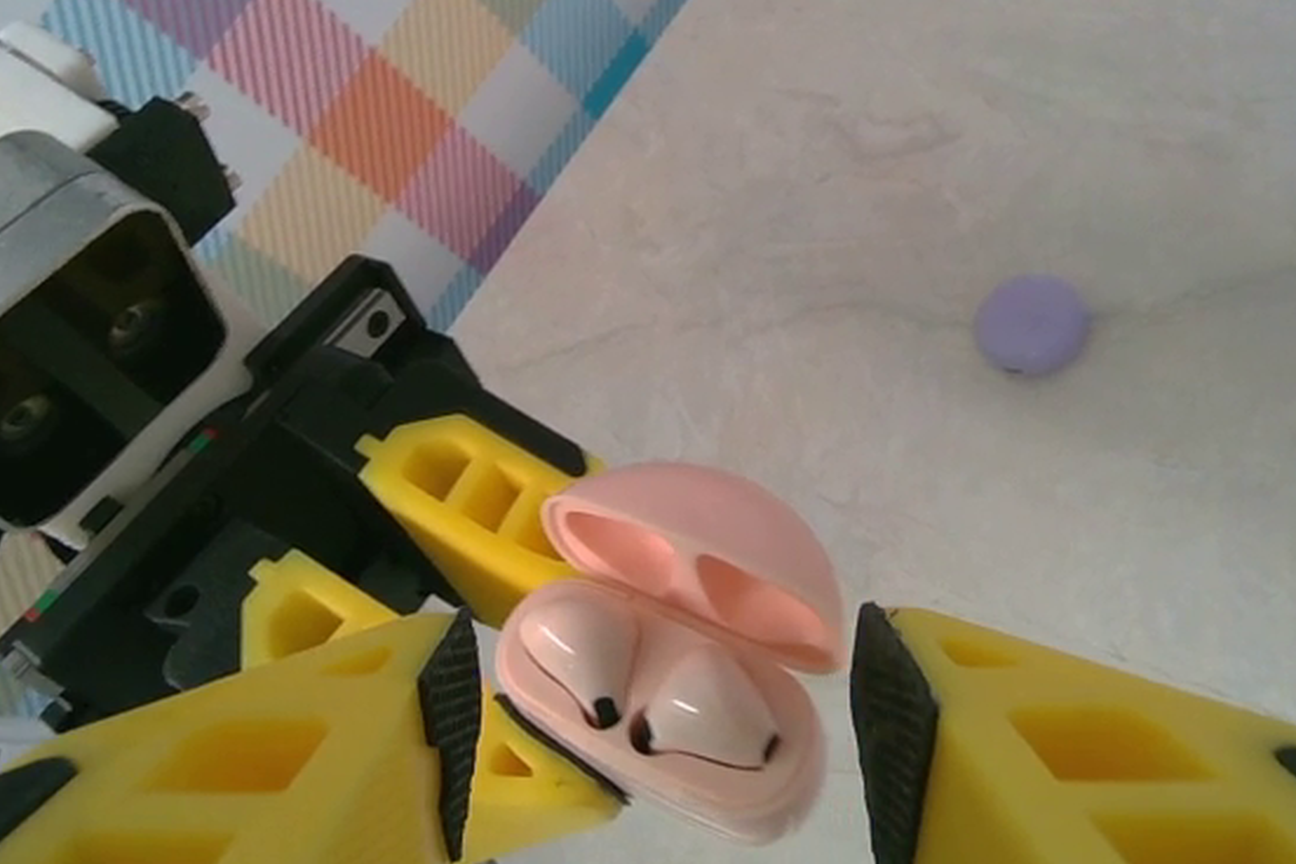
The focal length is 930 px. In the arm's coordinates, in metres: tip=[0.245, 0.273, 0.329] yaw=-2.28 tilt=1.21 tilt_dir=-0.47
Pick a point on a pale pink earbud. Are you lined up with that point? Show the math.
Pale pink earbud: pixel (710, 712)
Going straight down, the gripper lands at: (813, 734)
Offset right in the image ≈ -0.010 m
Offset up in the image ≈ 0.002 m
Image right, in the arm's axes = (cos(yaw), sin(yaw)) = (cos(-2.28), sin(-2.28)) = (-0.651, -0.759)
Image up, in the arm's axes = (-sin(yaw), cos(yaw)) = (0.759, -0.651)
Move = offset right · image right + offset up · image up = -0.010 · (-0.651, -0.759) + 0.002 · (0.759, -0.651) = (0.008, 0.006) m
Goal = tip + move = (0.245, 0.273) + (0.008, 0.006) = (0.253, 0.279) m
Distance to move = √(0.008² + 0.006²) = 0.010 m
Lined up (within 0.02 m)? 0.010 < 0.02, so yes
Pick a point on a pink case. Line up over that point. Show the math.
Pink case: pixel (714, 564)
Going straight down, the gripper lands at: (813, 734)
Offset right in the image ≈ -0.007 m
Offset up in the image ≈ 0.020 m
Image right, in the arm's axes = (cos(yaw), sin(yaw)) = (cos(-2.28), sin(-2.28)) = (-0.651, -0.759)
Image up, in the arm's axes = (-sin(yaw), cos(yaw)) = (0.759, -0.651)
Move = offset right · image right + offset up · image up = -0.007 · (-0.651, -0.759) + 0.020 · (0.759, -0.651) = (0.020, -0.008) m
Goal = tip + move = (0.245, 0.273) + (0.020, -0.008) = (0.265, 0.265) m
Distance to move = √(0.020² + (-0.008)²) = 0.022 m
Lined up to begin with (within 0.02 m)? 0.022 ≥ 0.02, so no
